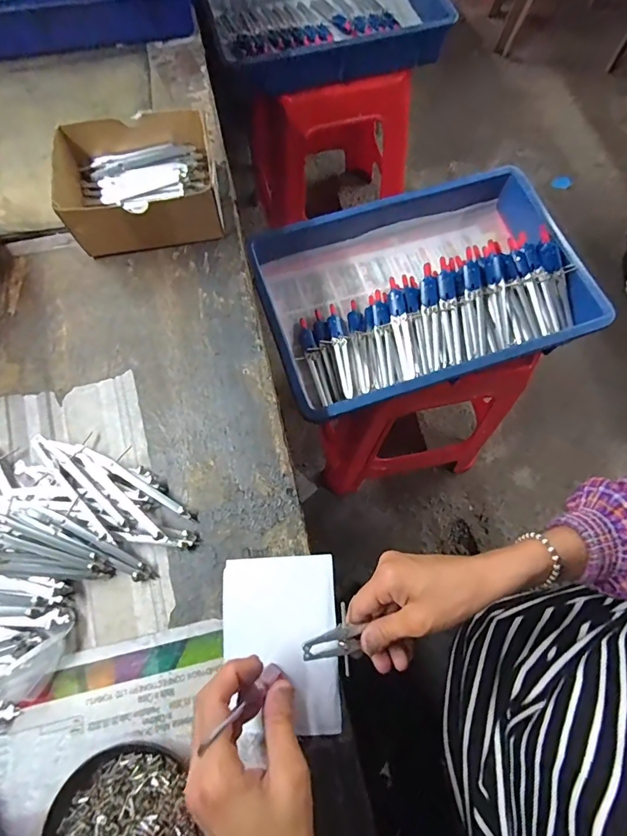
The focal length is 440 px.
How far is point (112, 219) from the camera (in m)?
0.455
